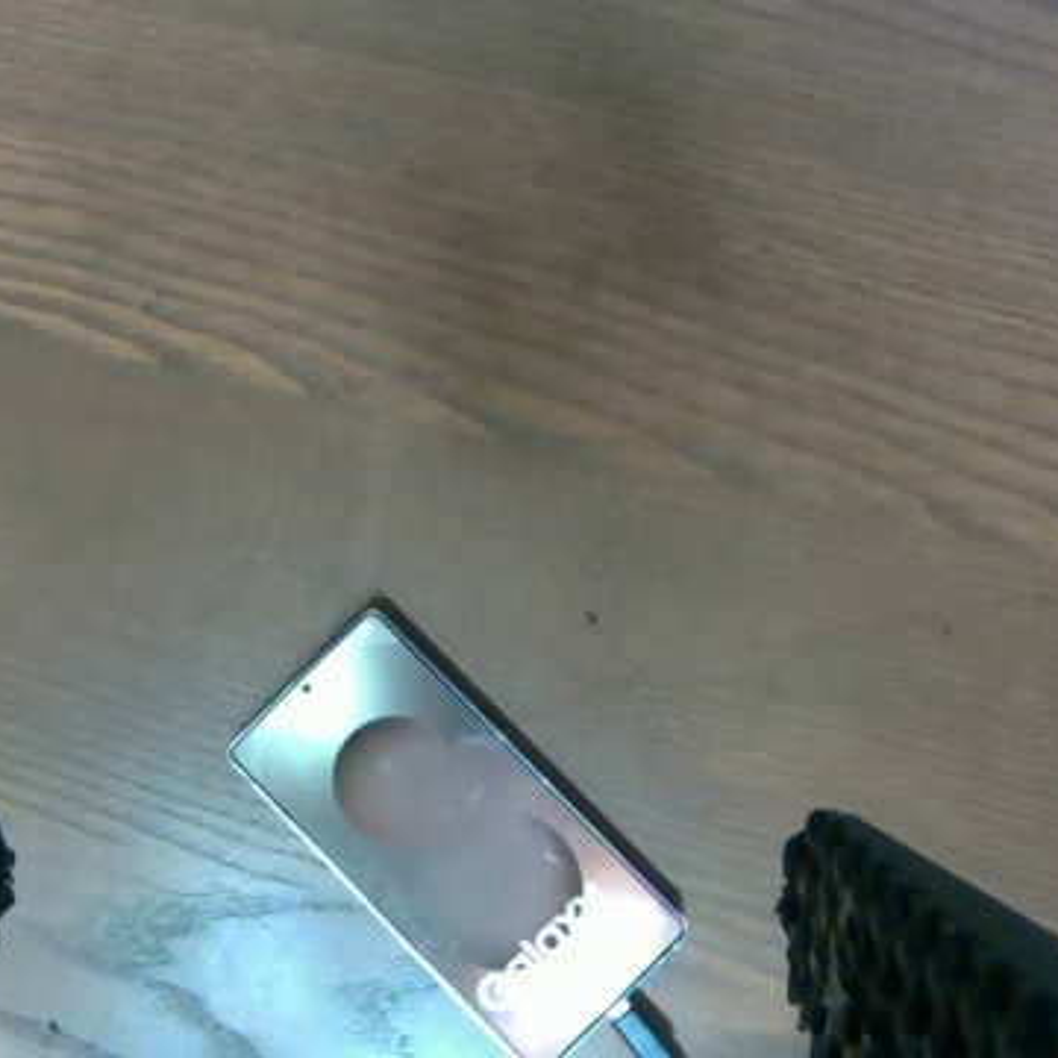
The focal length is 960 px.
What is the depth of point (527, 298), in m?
0.371
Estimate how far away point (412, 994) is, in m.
0.346
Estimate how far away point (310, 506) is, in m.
0.364
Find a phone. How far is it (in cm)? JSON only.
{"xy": [395, 768], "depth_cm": 34.9}
